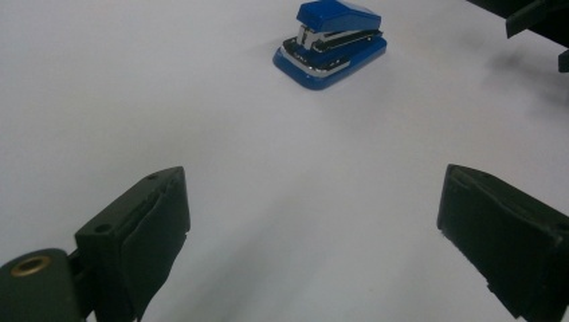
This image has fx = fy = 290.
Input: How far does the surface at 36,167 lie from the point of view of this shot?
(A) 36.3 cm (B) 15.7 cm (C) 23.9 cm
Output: B
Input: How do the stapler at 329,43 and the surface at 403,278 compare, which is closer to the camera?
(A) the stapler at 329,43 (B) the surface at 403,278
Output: B
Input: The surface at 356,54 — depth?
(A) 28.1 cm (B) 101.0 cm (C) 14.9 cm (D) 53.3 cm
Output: A
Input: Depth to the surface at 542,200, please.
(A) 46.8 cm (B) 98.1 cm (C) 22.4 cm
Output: C
